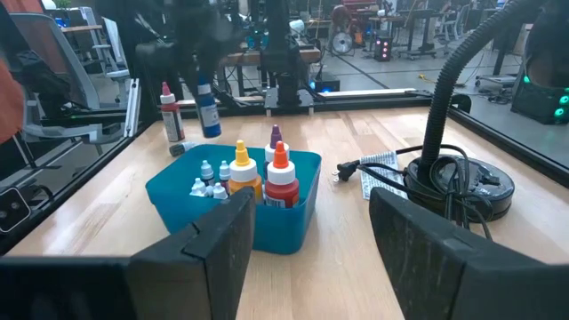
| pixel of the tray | <277, 231> |
